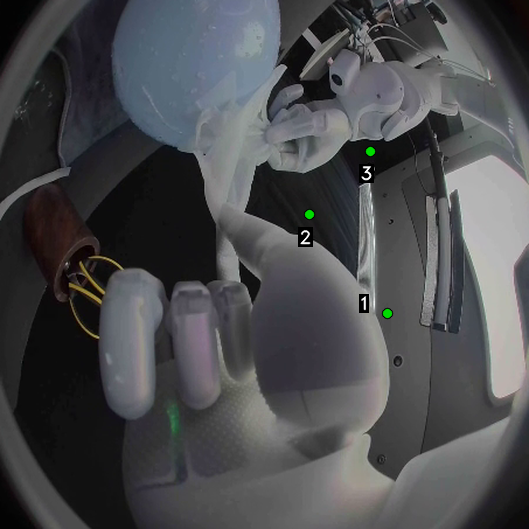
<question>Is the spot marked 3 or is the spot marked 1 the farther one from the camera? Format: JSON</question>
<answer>{"answer": "spot marked 3"}</answer>
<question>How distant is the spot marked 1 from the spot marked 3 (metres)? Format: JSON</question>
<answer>{"answer_m": 2.23}</answer>
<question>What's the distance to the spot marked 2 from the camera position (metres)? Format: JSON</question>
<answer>{"answer_m": 1.22}</answer>
